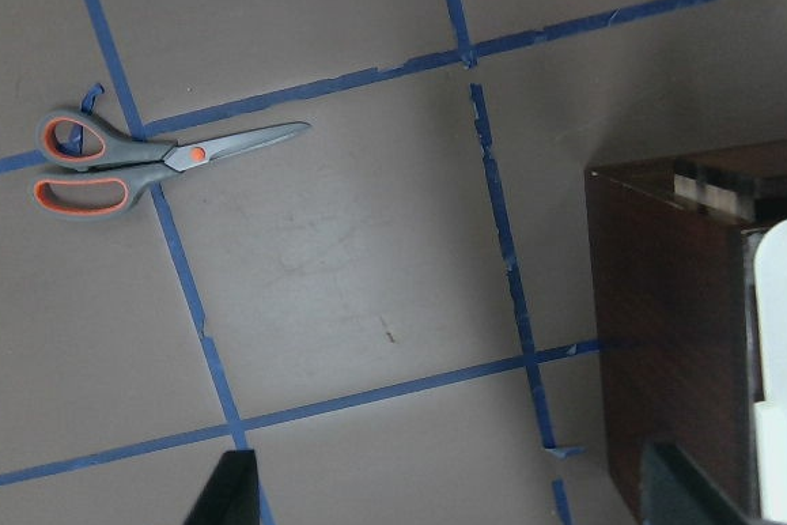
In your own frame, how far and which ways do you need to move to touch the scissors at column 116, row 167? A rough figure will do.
214 millimeters to the left / 76 millimeters up / 301 millimeters forward.
